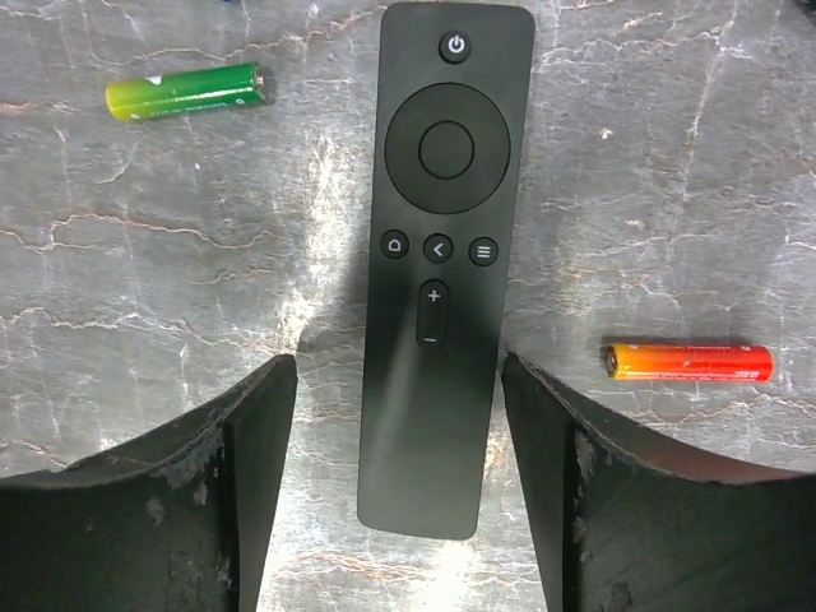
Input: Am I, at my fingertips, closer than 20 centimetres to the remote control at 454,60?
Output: yep
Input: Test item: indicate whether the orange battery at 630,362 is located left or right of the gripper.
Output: That's right.
